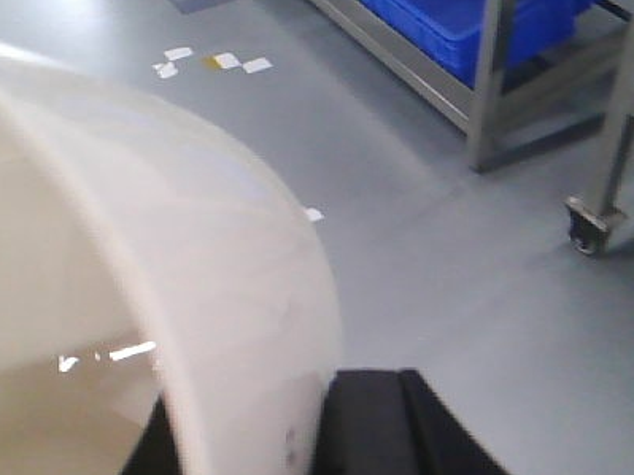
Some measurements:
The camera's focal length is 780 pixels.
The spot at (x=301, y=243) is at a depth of 14 centimetres.
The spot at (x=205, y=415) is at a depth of 8 centimetres.
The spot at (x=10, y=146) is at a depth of 17 centimetres.
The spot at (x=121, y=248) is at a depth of 9 centimetres.
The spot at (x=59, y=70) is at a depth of 12 centimetres.
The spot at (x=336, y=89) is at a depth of 185 centimetres.
